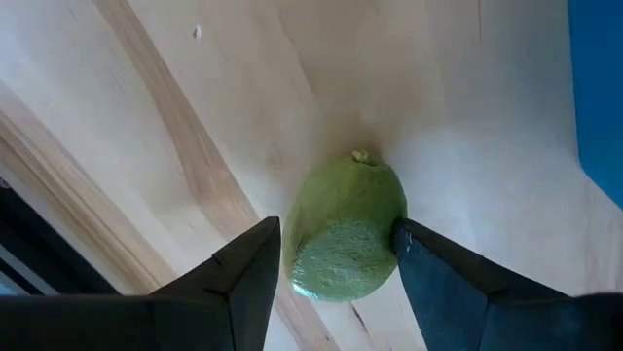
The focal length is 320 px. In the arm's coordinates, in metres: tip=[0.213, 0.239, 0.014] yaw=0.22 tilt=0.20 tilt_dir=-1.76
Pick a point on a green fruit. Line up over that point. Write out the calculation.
Green fruit: at (343, 227)
Where the gripper would land: (342, 233)
Gap right in the picture ≈ 0.000 m
Gap up in the picture ≈ 0.008 m
Picture right, in the arm's axes = (cos(yaw), sin(yaw)) = (cos(0.22), sin(0.22)) = (0.976, 0.218)
Picture up, in the arm's axes = (-sin(yaw), cos(yaw)) = (-0.218, 0.976)
Move = gap right × picture right + gap up × picture up = 0.000 × (0.976, 0.218) + 0.008 × (-0.218, 0.976) = (-0.002, 0.008) m
New position = tip + move = (0.213, 0.239) + (-0.002, 0.008) = (0.211, 0.247) m
Length of the move = √((-0.002)² + 0.008²) = 0.008 m
Lined up to begin with (within 0.02 m)? 0.008 < 0.02, so yes
